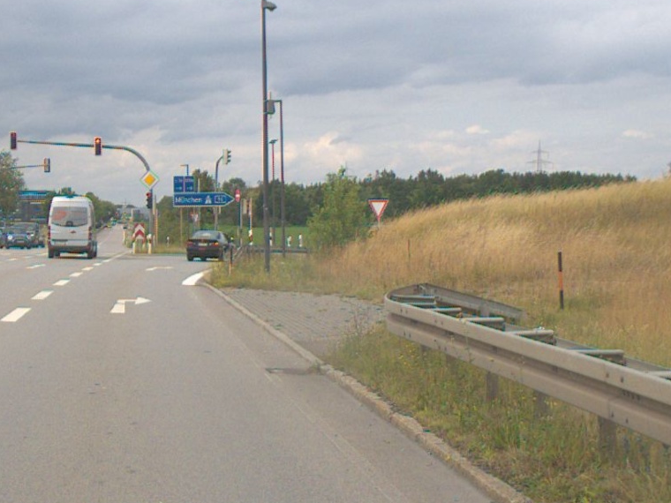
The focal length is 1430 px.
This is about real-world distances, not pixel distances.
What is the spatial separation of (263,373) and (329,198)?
31423 mm

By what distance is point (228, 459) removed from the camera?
32.0ft

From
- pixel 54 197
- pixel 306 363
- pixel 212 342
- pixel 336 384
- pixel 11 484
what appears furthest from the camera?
pixel 54 197

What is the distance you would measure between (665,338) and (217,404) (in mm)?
5512

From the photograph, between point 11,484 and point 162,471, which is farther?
point 162,471

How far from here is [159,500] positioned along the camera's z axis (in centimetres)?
819

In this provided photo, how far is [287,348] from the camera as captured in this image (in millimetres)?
18206

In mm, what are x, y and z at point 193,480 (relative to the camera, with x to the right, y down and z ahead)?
(-876, 1349, 8804)

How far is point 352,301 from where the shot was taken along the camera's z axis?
29.1 m

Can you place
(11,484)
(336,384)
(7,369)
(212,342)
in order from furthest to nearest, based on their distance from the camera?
(212,342) → (7,369) → (336,384) → (11,484)

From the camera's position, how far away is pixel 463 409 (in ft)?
37.5

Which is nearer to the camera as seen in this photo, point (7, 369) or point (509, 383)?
point (509, 383)

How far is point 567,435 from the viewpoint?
30.3 feet

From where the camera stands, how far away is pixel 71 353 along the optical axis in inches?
681

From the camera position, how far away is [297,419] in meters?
11.8

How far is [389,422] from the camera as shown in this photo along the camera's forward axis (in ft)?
37.4

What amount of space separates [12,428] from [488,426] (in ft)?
12.1

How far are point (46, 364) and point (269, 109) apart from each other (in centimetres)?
2032

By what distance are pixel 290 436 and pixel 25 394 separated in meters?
3.32

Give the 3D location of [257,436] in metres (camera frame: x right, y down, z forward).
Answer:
(-0.59, 1.32, 10.73)

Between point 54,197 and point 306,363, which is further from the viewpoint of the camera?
point 54,197

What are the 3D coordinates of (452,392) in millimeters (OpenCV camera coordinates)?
(926, 1080, 11719)

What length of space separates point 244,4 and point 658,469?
1127 inches
